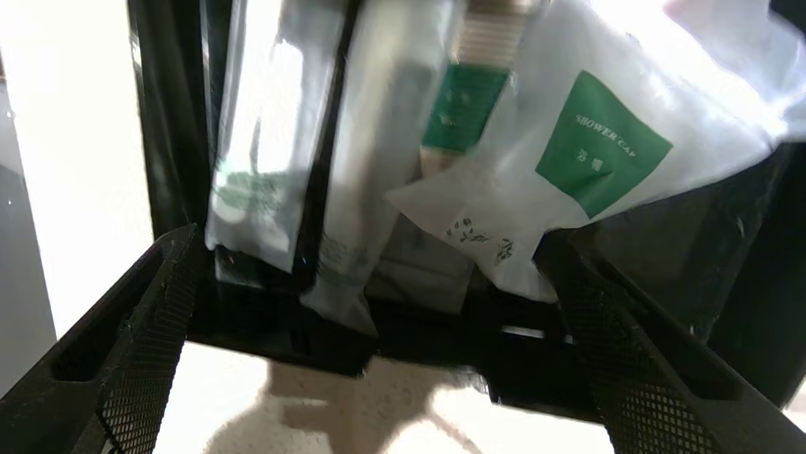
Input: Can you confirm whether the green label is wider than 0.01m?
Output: yes
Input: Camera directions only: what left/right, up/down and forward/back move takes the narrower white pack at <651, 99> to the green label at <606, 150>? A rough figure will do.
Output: left 0.01m, then down 0.01m, then forward 0.01m
